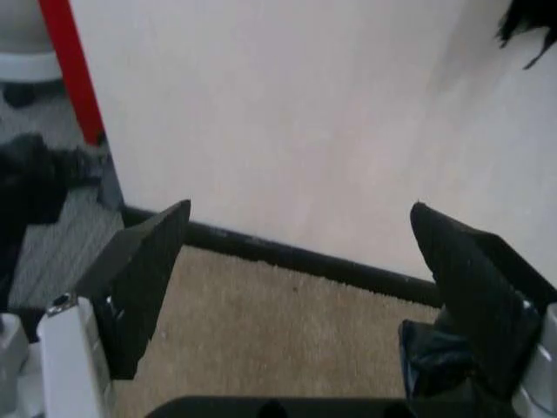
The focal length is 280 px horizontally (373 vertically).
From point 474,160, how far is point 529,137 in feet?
0.191

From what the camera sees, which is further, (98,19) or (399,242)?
(399,242)

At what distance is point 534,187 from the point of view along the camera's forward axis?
0.383 meters

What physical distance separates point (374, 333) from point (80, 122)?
0.679 metres

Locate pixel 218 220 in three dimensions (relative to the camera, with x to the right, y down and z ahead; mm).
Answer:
(-105, 14, 502)

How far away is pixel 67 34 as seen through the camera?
470 mm

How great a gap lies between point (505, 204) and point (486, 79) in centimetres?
16.6

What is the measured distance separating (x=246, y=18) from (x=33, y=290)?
458 millimetres

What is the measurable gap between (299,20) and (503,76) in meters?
0.234

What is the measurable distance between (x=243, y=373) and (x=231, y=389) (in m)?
0.026

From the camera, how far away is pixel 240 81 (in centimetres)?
34.9

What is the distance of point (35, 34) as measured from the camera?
0.552 metres

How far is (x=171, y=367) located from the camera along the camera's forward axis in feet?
1.419

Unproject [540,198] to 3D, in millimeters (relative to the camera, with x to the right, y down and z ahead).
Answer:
(368, -13, 391)

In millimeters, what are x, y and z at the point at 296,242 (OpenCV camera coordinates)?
(35, 44, 513)

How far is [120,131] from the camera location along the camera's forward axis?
411 millimetres

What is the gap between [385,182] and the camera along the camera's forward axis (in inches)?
16.32

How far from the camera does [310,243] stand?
51.1cm

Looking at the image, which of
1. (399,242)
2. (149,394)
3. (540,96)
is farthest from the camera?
(399,242)

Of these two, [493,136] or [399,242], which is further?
[399,242]

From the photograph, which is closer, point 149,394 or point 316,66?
point 316,66

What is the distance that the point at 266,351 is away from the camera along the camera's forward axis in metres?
0.479

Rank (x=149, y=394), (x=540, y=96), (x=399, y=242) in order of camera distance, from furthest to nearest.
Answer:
(x=399, y=242) > (x=149, y=394) > (x=540, y=96)
